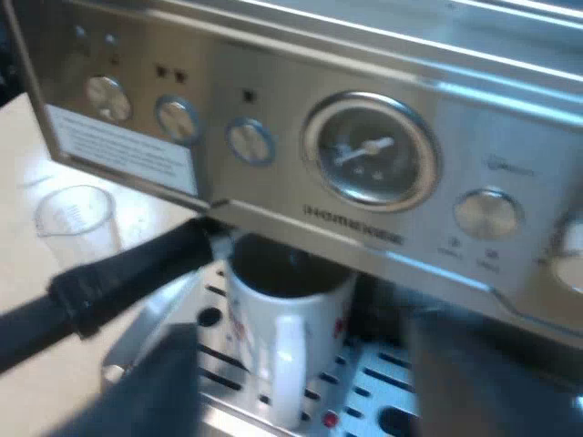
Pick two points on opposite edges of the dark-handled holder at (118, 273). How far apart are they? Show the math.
Real span ≈ 2.7 cm
Opposite edges: (95, 262), (118, 315)
Span in pixels = √((118 − 95)² + (315 − 262)²) = 58 px
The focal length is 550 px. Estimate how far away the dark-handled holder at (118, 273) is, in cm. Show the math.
Distance = focal length × real span / span in pixels = 550 × 2.7 / 58 = 25.6 cm
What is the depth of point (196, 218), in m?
0.277
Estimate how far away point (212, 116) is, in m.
0.201
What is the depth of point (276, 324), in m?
0.312
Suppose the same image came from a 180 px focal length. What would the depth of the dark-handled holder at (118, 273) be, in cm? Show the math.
Distance = focal length × real span / span in pixels = 180 × 2.7 / 58 = 8.4 cm
